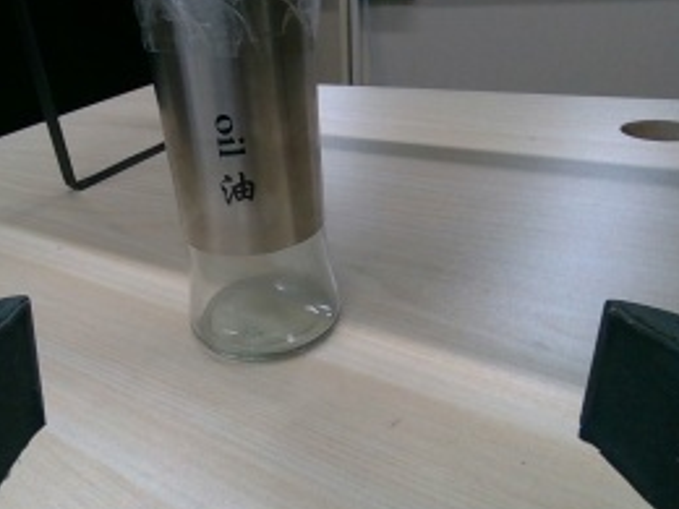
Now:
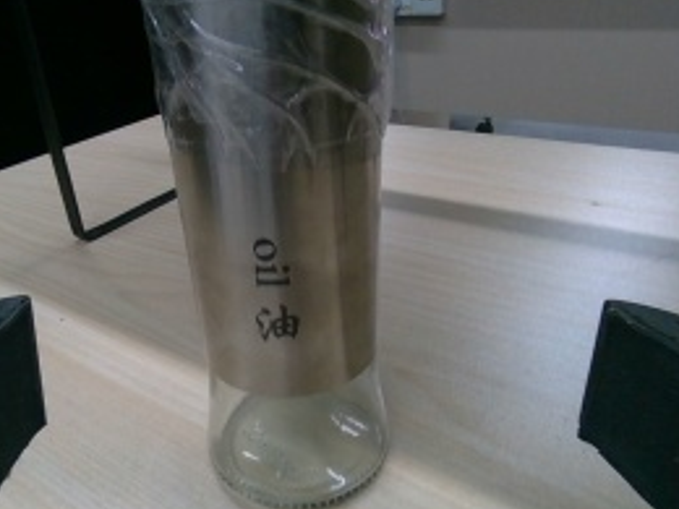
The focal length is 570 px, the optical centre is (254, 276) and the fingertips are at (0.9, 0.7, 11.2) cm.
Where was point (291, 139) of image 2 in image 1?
[239, 30]
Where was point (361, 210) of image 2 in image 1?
[299, 92]
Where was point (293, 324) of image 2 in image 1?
[250, 189]
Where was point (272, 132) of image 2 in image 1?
[224, 25]
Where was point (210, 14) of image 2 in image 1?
out of view
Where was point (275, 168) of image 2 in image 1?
[228, 54]
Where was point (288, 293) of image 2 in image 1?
[244, 161]
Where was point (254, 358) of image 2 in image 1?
[222, 222]
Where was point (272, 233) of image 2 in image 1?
[229, 110]
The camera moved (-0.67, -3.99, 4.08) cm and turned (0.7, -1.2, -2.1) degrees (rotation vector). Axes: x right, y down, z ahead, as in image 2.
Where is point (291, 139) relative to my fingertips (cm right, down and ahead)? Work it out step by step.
In image 1: (239, 30)
Lens distortion: small
With the camera's turn undone = (239, 30) rotated by (-0.7, 1.2, 2.1) degrees = (260, 38)
Shift in y = 38 - 139 = -101 px
Pixels from centre = 38 - 276 = -238 px
Depth = (focal length × move down - pixels from centre × move ahead) / shift = (570 × (-3.99) - (-238) × 4.08) / (-101) = (-2274.3 - (-971.04)) / (-101) = -1303.26 / (-101) = 12.9 cm
Right of the camera = (x - centre x) × depth / focal length = (291 - 254) × 12.9 / 570 = 0.8 cm
Down from the camera = (y - centre y) × depth / focal length = (139 - 276) × 12.9 / 570 = -3.1 cm
From the fingertips = (right, down, depth) - fingertips = (0.8, -3.1, 12.9) - (0.9, 0.7, 11.2) = (-0.1, -3.8, 1.7) cm
Between the fingers? no
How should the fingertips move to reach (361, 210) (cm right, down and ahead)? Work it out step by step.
In image 1: (299, 92)
Lens distortion: small
With the camera's turn undone = (299, 92) rotated by (-0.7, 1.2, 2.1) degrees = (317, 101)
Shift in y = 101 - 210 = -109 px
Pixels from centre = 101 - 276 = -175 px
Depth = (focal length × move down - pixels from centre × move ahead) / shift = (570 × (-3.99) - (-175) × 4.08) / (-109) = (-2274.3 - (-714)) / (-109) = -1560.3 / (-109) = 14.3 cm
Right of the camera = (x - centre x) × depth / focal length = (361 - 254) × 14.3 / 570 = 2.7 cm
Down from the camera = (y - centre y) × depth / focal length = (210 - 276) × 14.3 / 570 = -1.7 cm
From the fingertips = (right, down, depth) - fingertips = (2.7, -1.7, 14.3) - (0.9, 0.7, 11.2) = (1.8, -2.4, 3.1) cm
Between the fingers? no
